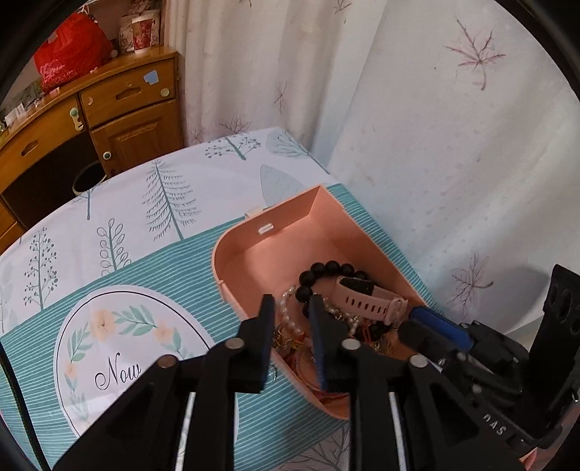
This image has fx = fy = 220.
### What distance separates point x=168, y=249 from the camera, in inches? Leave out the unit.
7.8

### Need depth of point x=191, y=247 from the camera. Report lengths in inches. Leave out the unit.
8.1

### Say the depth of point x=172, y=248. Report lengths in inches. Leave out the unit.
7.9

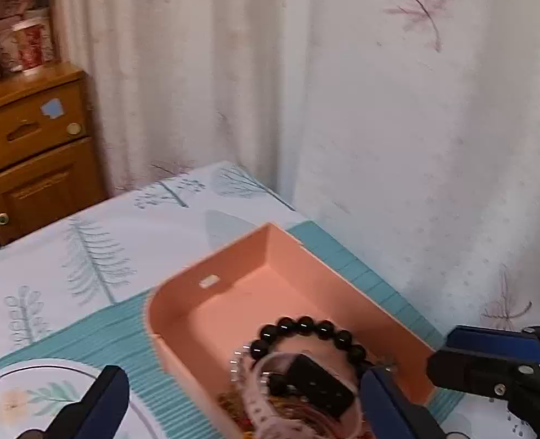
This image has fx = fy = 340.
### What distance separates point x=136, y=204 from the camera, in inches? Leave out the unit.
14.2

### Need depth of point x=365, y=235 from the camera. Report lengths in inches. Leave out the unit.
12.3

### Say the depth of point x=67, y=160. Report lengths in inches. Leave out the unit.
30.1

